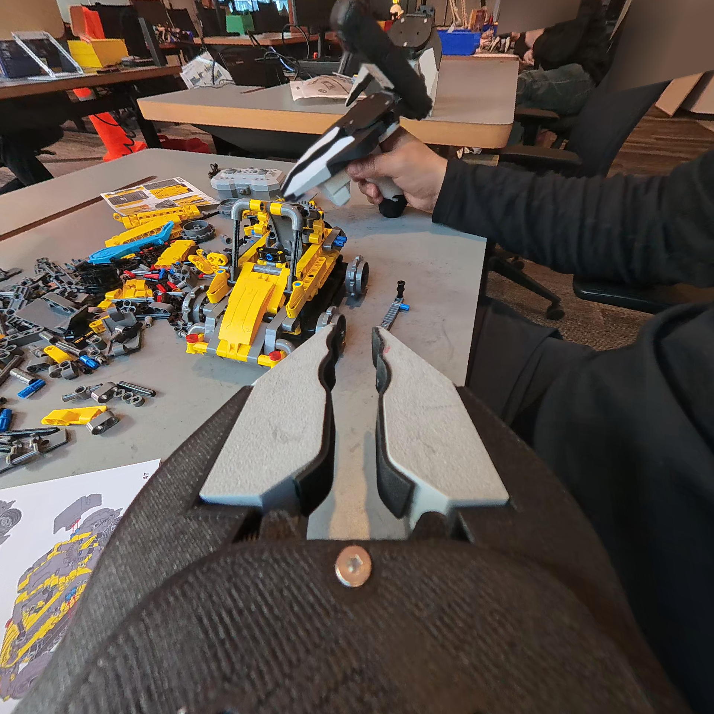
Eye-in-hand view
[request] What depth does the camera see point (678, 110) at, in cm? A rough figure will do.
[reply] 397 cm.
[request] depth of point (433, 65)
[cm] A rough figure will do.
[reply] 48 cm.
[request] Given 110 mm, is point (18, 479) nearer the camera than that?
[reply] No.
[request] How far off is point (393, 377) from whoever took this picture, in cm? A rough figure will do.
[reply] 10 cm.
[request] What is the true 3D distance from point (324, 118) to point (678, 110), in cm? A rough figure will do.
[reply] 621 cm.
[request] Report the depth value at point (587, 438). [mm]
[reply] 193 mm.
